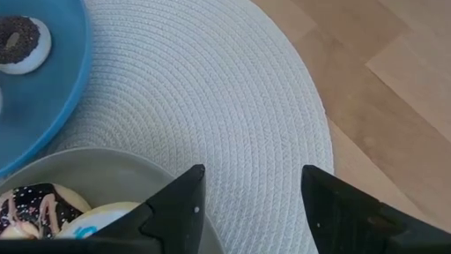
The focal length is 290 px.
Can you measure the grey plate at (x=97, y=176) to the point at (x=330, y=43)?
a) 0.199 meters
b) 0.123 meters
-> a)
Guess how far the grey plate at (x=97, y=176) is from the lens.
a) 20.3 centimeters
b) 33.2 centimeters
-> a)
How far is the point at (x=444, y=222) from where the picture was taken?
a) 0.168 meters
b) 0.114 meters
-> a)
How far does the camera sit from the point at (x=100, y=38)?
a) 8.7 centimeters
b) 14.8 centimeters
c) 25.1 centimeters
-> c)
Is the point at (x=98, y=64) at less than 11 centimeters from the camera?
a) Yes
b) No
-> b)
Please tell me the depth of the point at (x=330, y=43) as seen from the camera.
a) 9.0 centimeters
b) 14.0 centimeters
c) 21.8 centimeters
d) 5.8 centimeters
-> c)
